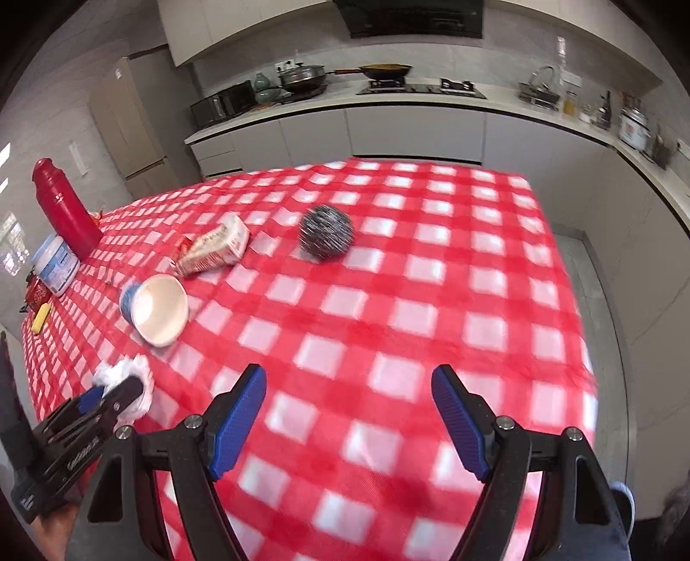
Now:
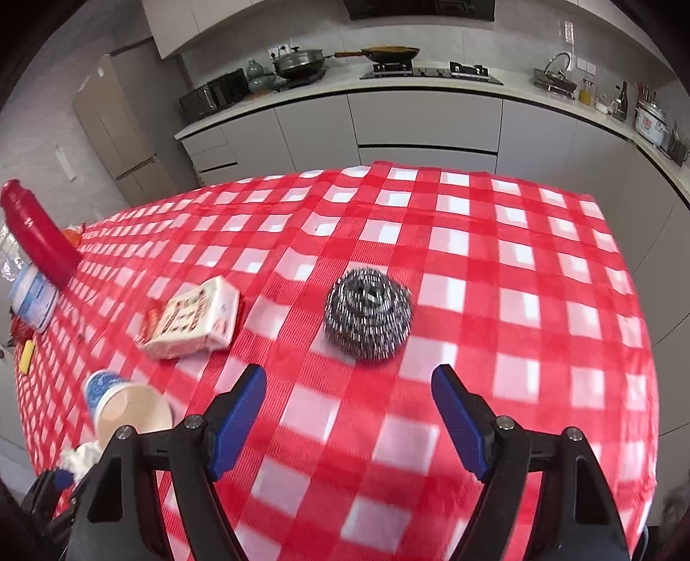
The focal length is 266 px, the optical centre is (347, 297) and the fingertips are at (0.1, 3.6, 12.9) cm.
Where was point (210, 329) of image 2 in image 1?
[229, 243]
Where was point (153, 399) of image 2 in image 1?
[178, 295]
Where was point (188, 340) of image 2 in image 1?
[211, 254]
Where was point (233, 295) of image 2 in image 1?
[245, 229]
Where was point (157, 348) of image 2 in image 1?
[187, 264]
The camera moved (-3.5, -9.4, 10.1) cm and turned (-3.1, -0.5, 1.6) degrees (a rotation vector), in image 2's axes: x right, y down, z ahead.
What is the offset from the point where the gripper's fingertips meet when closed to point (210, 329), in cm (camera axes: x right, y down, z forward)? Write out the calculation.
Same point in image 1: (229, 243)
Lens distortion: too large to triangulate
Estimated depth: about 16.7 cm
Right of the camera: about -9.6 cm
Down from the camera: about 2.2 cm
Offset = (right, down, depth) - fingertips = (-9.6, 2.2, 16.7) - (0.1, 3.6, 12.9) = (-9.7, -1.4, 3.8) cm
Would closing now pinch that exact spot? no
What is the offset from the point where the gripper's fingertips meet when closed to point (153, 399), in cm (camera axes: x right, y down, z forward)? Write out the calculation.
Same point in image 1: (178, 295)
Lens distortion: too large to triangulate
Estimated depth: about 14.6 cm
Right of the camera: about -14.3 cm
Down from the camera: about 7.5 cm
Offset = (right, down, depth) - fingertips = (-14.3, 7.5, 14.6) - (0.1, 3.6, 12.9) = (-14.4, 3.9, 1.7) cm
Would closing now pinch that exact spot? no
